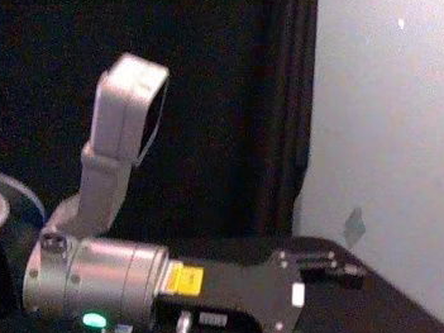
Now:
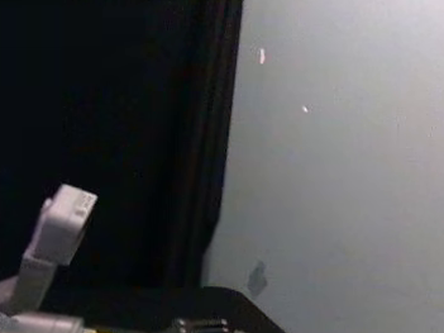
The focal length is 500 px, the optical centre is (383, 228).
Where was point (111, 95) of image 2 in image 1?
[190, 31]
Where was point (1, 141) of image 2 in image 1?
[85, 86]
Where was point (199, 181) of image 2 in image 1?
[285, 123]
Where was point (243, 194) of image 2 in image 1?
[333, 133]
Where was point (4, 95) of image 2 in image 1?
[84, 36]
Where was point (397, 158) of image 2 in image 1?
out of view
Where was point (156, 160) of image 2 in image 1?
[239, 102]
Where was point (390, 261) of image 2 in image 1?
out of view
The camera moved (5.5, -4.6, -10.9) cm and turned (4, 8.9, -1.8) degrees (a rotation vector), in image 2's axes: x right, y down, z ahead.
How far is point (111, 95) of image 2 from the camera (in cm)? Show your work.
In image 1: (190, 31)
Lens distortion: small
Without the rotation = (190, 31) rotated by (-4, -8.9, 1.8) degrees = (107, 50)
Parallax in y = 50 - 95 = -45 px
Pixels from centre = 50 - 228 = -178 px
Depth = (focal length * move down - pixels from centre * move ahead) / parallax = (500 * (-4.6) - (-178) * (-10.9)) / (-45) = (-2300 - 1940.2) / (-45) = -4240.2 / (-45) = 94.2 cm
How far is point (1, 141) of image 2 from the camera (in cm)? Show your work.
In image 1: (85, 86)
Lens distortion: too large to triangulate
Depth by eye: about 84.3 cm
